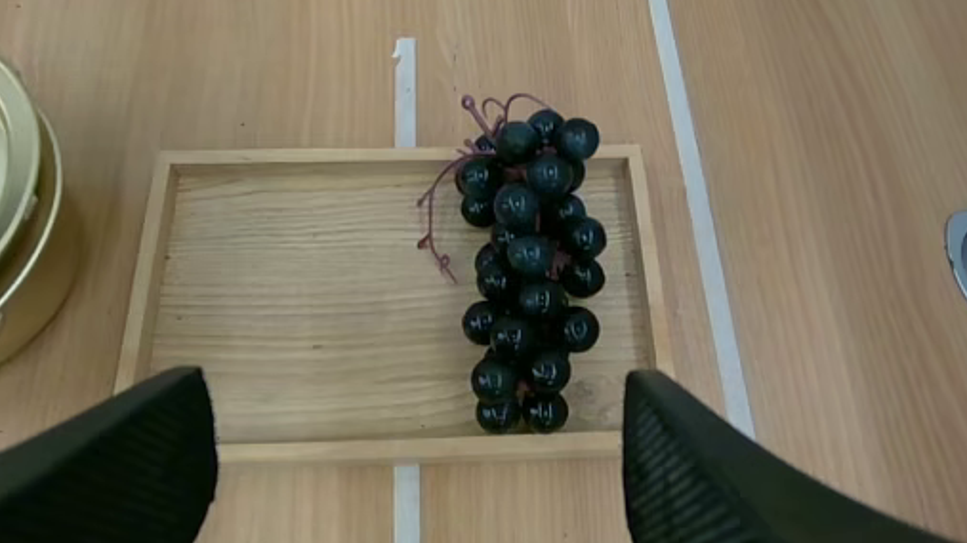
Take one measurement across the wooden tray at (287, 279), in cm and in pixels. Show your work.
Actual span ≈ 15.8 cm
Opposite edges: (391, 150), (394, 460)
Apparent span = √((394 - 391)² + (460 - 150)²) = 310 px
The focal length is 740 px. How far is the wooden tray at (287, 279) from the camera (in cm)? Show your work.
Distance from the camera = focal length × actual span / apparent span = 740 × 15.8 / 310 = 37.7 cm
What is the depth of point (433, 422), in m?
0.351
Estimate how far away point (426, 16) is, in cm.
46.7
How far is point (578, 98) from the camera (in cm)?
44.5
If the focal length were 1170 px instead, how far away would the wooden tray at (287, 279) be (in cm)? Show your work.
Distance from the camera = focal length × actual span / apparent span = 1170 × 15.8 / 310 = 59.6 cm
